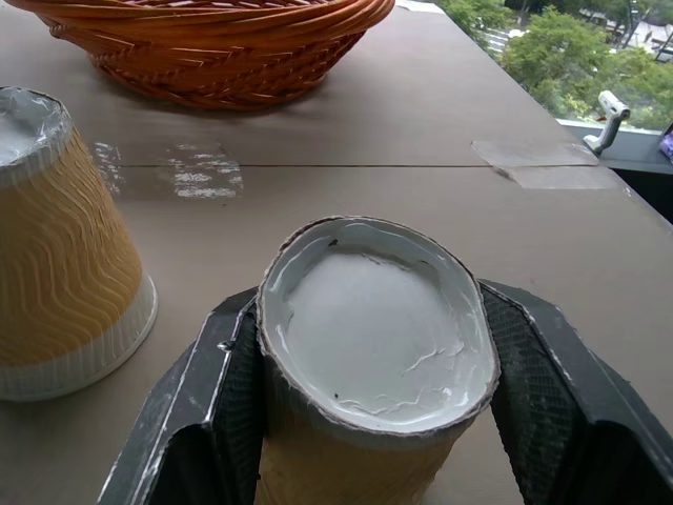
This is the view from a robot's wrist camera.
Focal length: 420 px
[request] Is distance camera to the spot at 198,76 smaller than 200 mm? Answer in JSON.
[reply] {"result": false}
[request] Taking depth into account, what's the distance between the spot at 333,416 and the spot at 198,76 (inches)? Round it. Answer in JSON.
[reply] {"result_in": 10}
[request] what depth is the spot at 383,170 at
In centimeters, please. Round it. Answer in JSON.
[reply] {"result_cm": 25}
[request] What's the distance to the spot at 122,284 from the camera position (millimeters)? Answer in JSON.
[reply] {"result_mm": 134}
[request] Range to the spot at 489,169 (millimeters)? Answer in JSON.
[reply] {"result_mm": 262}
